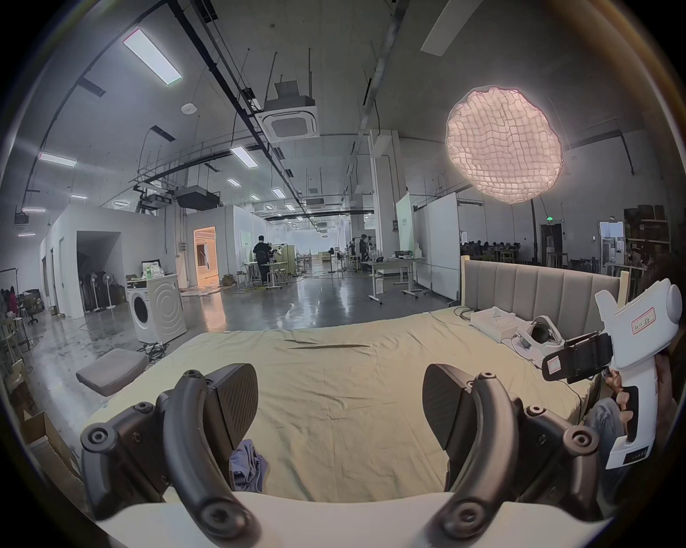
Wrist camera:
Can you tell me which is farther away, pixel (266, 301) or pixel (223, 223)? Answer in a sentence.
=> The farther one is pixel (223, 223).
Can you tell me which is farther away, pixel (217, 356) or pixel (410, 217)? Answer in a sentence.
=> The farther one is pixel (410, 217).
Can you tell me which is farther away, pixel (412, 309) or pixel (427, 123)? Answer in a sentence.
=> The farther one is pixel (427, 123).
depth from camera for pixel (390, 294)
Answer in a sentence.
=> The camera is 4.08 metres from pixel (390, 294).
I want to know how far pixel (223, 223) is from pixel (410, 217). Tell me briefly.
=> Around 6.25 metres.
